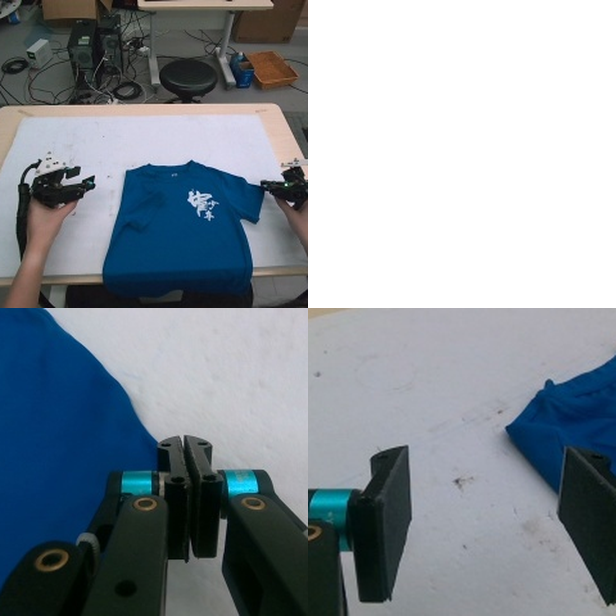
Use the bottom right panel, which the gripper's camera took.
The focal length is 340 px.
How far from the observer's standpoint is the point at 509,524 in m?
0.196

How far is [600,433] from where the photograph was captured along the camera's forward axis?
24.9 cm

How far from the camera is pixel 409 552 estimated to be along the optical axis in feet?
0.592

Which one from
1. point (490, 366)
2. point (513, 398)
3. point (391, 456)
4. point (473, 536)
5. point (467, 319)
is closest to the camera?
point (391, 456)

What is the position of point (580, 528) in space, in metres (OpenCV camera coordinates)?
(0.035, 0.020, 0.099)

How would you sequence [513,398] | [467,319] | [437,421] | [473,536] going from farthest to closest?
[467,319]
[513,398]
[437,421]
[473,536]

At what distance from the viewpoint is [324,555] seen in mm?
63

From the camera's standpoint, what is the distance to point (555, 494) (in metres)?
0.213

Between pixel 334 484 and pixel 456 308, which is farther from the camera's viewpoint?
pixel 456 308

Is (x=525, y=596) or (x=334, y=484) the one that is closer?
(x=525, y=596)

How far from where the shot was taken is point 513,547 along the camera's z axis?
18.7 centimetres

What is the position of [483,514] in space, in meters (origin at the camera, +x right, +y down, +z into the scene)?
(0.012, 0.031, 0.199)

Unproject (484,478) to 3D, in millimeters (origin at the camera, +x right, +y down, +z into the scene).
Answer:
(14, 11, 217)

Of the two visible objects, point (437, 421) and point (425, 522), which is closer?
point (425, 522)

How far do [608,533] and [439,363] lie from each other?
245mm

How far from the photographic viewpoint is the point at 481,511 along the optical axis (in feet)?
0.659

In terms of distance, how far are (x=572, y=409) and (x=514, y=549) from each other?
12.3 centimetres

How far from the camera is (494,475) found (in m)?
0.220

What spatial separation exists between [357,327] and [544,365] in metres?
0.182

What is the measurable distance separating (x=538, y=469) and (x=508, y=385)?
9.4 centimetres

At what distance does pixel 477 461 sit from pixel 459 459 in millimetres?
12

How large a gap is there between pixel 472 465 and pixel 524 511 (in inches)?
1.79

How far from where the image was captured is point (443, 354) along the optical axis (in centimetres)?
31.0
